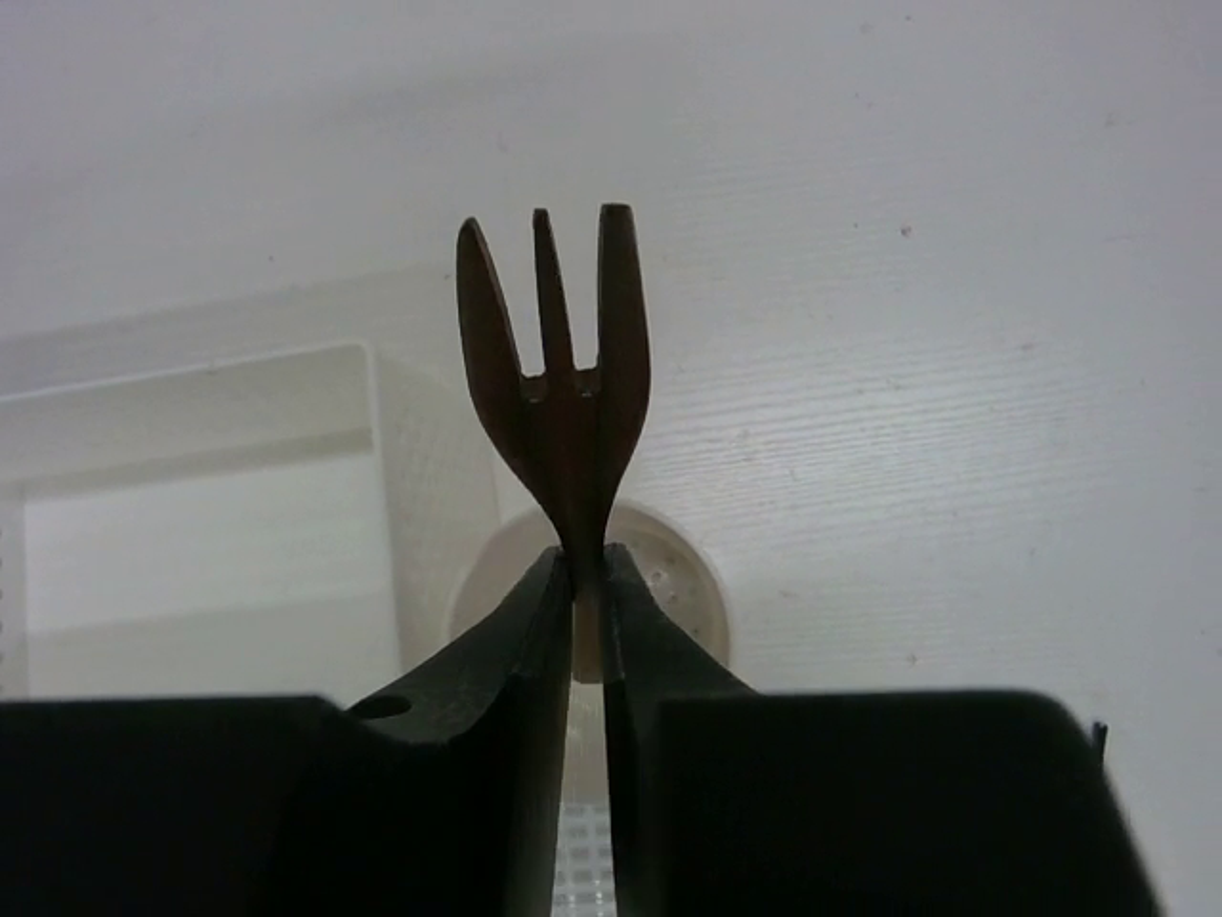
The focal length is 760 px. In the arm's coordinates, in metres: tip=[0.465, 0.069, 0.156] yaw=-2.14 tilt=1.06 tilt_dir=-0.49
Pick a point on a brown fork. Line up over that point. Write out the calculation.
Brown fork: at (566, 425)
Going straight down, the gripper lands at: (588, 561)
Offset right in the picture ≈ 0.000 m
Offset up in the picture ≈ 0.022 m
Picture right, in the arm's axes = (cos(yaw), sin(yaw)) = (cos(-2.14), sin(-2.14)) = (-0.539, -0.842)
Picture up, in the arm's axes = (-sin(yaw), cos(yaw)) = (0.842, -0.539)
Move = offset right · picture right + offset up · picture up = 0.000 · (-0.539, -0.842) + 0.022 · (0.842, -0.539) = (0.019, -0.012) m
Target = tip + move = (0.465, 0.069) + (0.019, -0.012) = (0.484, 0.057) m
Length of the move = √(0.019² + (-0.012)²) = 0.022 m
Lined up before moving (within 0.02 m)? 0.022 ≥ 0.02, so no
